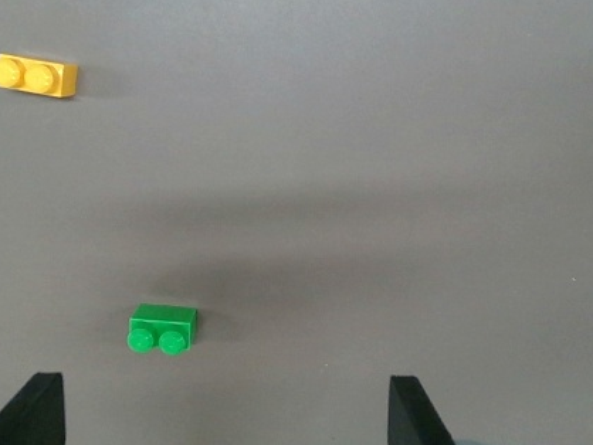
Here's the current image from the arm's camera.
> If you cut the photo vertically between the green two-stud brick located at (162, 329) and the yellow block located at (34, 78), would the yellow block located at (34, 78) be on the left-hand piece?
yes
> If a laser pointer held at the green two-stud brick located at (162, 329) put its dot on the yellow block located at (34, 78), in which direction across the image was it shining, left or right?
left
